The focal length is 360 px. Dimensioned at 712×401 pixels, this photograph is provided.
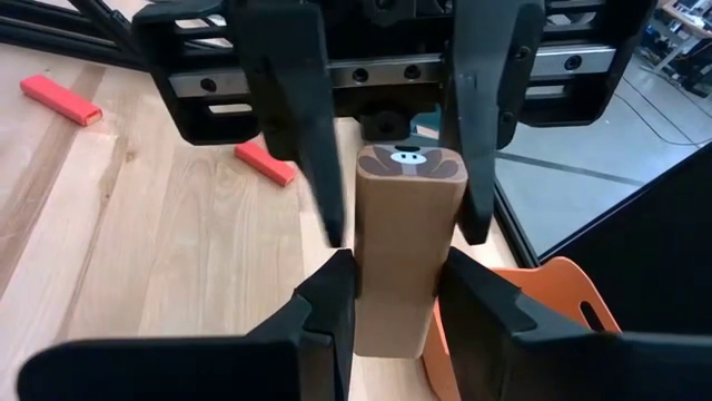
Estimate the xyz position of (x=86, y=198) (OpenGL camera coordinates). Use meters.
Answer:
(-0.256, 0.003, -0.334)

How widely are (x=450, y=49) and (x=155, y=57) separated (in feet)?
0.363

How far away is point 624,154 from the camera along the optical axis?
315.6 centimetres

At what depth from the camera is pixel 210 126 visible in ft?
0.539

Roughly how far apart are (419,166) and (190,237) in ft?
1.049

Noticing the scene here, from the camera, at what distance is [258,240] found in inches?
14.71

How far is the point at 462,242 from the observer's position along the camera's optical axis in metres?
0.481

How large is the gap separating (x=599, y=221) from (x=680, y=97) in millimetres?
5238

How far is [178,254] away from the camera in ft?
1.094

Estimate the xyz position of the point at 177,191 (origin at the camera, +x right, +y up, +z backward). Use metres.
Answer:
(-0.190, 0.011, -0.375)

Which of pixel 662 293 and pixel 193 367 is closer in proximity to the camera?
pixel 193 367

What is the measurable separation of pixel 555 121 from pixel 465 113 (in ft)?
0.225

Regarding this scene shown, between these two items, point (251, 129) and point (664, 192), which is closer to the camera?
point (251, 129)

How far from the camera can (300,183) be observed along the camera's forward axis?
44.4cm

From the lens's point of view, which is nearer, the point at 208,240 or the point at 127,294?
the point at 127,294

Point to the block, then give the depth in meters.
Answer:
(406,245), 0.092 meters

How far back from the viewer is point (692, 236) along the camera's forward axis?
3.681 ft

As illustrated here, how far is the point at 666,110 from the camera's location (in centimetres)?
444.2
